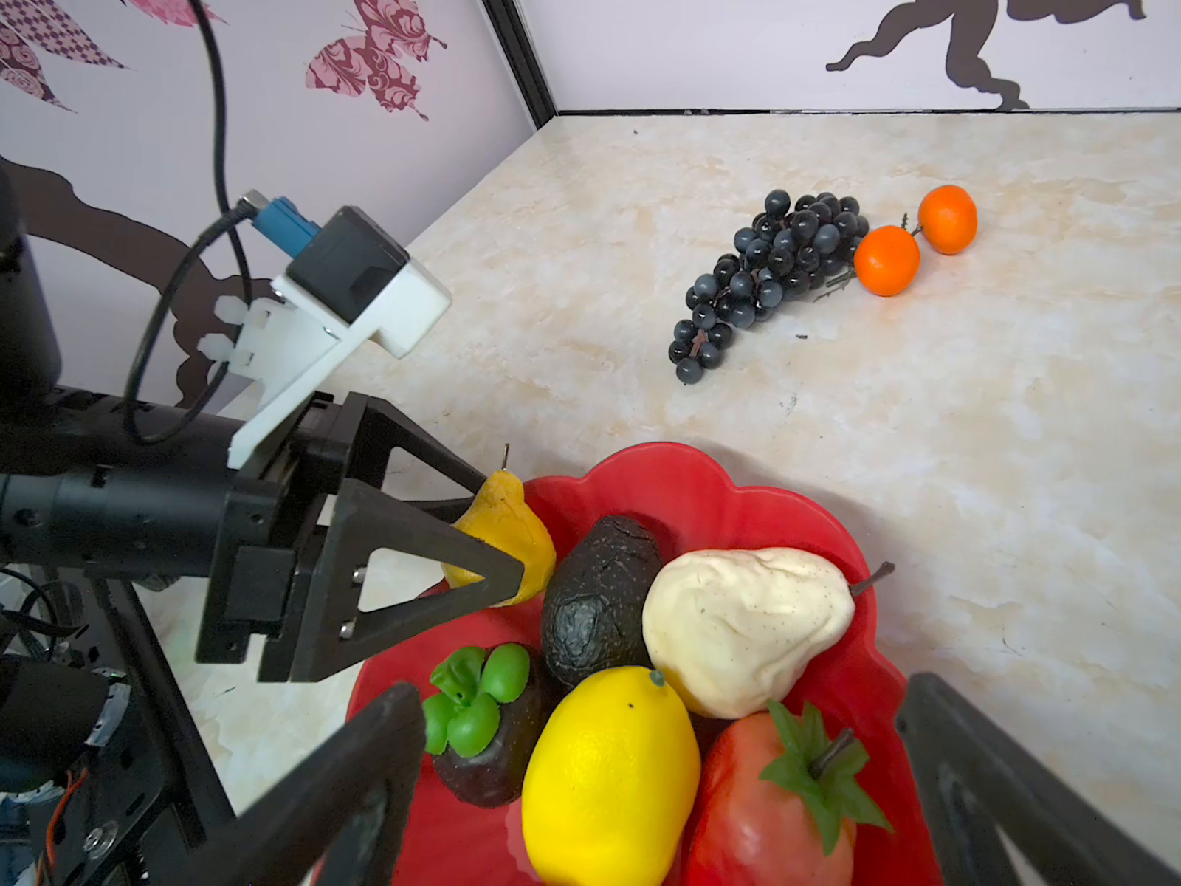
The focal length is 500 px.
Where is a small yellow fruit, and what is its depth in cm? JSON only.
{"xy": [615, 764], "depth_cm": 17.2}
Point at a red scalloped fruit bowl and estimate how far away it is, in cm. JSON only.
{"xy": [663, 484], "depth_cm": 27.3}
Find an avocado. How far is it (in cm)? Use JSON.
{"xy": [600, 585], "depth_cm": 23.1}
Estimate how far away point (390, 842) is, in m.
0.085
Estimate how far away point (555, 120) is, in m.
0.737
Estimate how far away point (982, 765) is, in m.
0.073
